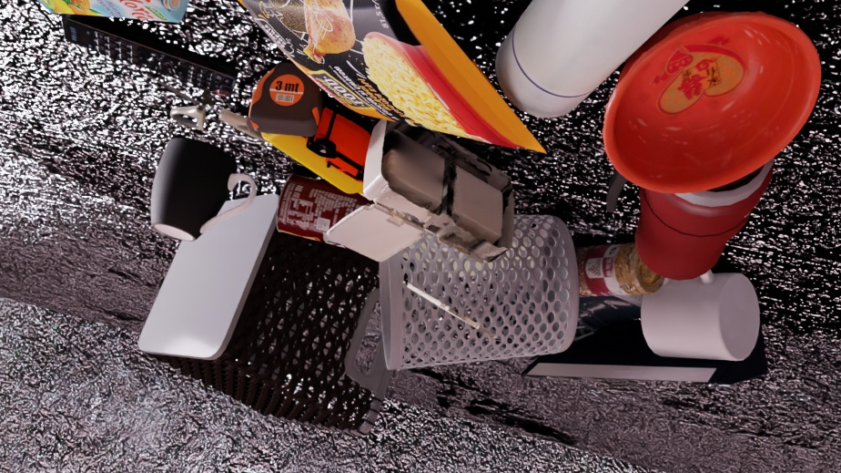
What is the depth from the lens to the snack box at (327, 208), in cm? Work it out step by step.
Opposite edges: (286, 181), (369, 204)
True size across the line of sight ~ 9.7 cm
Apparent size = sqrt((369 - 286)**2 + (204 - 181)**2) = 86 px
Focal length ~ 840 px
Distance from the camera = focal length * true size / apparent size = 840 * 9.7 / 86 = 94.7 cm
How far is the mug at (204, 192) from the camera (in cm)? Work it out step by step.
Opposite edges: (151, 191), (257, 191)
True size across the line of sight ~ 12.2 cm
Apparent size = 257 - 151 = 106 px
Distance from the camera = focal length * true size / apparent size = 840 * 12.2 / 106 = 96.7 cm
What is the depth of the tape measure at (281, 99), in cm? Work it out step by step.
Opposite edges: (287, 62), (287, 135)
True size across the line of sight ~ 6.2 cm
Apparent size = 135 - 62 = 73 px
Distance from the camera = focal length * true size / apparent size = 840 * 6.2 / 73 = 71.3 cm
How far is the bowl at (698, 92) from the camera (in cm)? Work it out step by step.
Opposite edges: (608, 103), (816, 101)
True size across the line of sight ~ 12.8 cm
Apparent size = sqrt((816 - 608)**2 + (103 - 101)**2) = 208 px
Distance from the camera = focal length * true size / apparent size = 840 * 12.8 / 208 = 51.7 cm
